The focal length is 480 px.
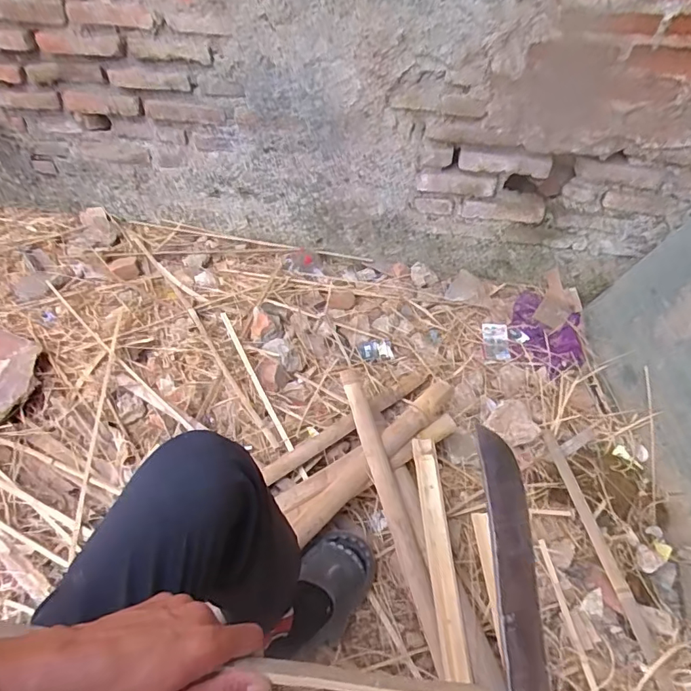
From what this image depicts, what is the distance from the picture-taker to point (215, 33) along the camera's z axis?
3.589 ft

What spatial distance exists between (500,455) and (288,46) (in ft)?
3.422

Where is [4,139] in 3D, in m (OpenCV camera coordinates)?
(-0.941, -0.566, 1.304)

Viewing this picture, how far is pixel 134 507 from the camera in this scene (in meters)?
0.442

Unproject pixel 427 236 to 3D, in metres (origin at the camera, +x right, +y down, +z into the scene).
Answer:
(0.227, -0.306, 1.374)

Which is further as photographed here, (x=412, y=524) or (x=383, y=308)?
(x=383, y=308)

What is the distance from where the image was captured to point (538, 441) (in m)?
1.072

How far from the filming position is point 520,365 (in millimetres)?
1225

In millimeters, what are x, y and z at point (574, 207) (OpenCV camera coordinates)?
(581, -350, 1261)

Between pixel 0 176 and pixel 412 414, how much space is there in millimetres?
1379

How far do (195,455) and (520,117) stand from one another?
105.9cm

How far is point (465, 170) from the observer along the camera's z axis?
123.8 centimetres

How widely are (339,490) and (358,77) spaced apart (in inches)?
35.62

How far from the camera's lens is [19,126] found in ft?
4.193

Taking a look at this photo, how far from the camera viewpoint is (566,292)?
135.6 cm

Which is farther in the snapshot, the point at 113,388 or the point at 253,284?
the point at 253,284

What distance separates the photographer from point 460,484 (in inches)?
39.47

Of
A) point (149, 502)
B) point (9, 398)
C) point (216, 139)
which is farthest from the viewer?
point (216, 139)

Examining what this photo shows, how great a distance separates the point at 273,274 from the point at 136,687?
115.1 cm

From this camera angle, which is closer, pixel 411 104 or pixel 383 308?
pixel 411 104

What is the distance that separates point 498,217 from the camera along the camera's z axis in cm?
131.0

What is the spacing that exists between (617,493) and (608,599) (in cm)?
22.5

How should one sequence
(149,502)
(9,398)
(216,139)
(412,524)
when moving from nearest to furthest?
(149,502) → (412,524) → (9,398) → (216,139)
